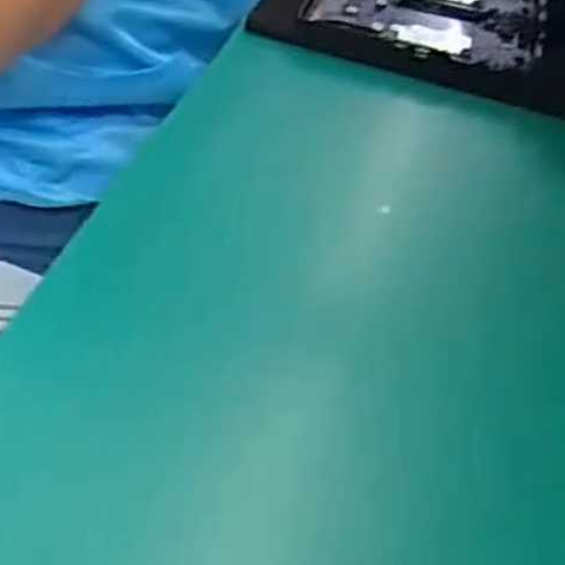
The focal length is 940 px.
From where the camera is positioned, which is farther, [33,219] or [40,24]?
[33,219]

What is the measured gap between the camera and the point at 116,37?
66.7 centimetres

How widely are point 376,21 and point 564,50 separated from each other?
12.4 cm

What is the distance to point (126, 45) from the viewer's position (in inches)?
26.45

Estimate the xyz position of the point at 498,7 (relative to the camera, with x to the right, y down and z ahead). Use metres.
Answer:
(0.149, -0.190, 0.649)

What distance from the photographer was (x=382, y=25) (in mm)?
617

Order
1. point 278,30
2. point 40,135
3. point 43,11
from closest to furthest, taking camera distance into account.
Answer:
1. point 43,11
2. point 278,30
3. point 40,135

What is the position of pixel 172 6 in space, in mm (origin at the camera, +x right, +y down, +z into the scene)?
(-81, -205, 685)

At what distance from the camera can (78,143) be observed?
70.0 centimetres

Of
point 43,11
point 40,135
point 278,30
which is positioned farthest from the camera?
point 40,135

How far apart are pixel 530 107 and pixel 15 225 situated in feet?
1.349

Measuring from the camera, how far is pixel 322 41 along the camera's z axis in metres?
0.608

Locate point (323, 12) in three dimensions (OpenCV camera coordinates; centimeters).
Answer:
(2.7, -17.9, 61.6)

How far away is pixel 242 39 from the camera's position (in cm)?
61.2

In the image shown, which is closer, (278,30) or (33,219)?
(278,30)

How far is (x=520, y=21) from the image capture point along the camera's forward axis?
636 mm

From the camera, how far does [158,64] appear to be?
685mm

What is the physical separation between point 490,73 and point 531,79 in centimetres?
2.5

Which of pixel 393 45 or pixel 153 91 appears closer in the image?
pixel 393 45

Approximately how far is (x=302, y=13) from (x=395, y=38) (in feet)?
0.208

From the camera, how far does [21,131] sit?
685 mm

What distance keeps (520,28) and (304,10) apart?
14.5 centimetres
